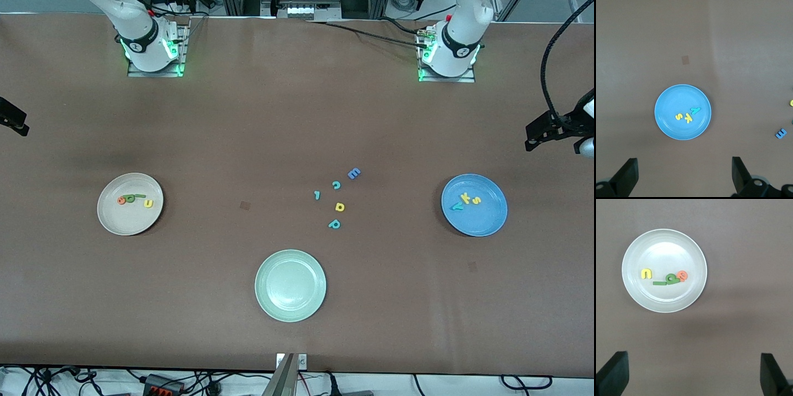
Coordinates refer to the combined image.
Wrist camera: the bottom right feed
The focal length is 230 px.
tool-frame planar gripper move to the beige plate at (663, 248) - Left by 10.0 cm, up by 8.2 cm
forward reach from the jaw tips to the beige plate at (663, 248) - 39.0 cm
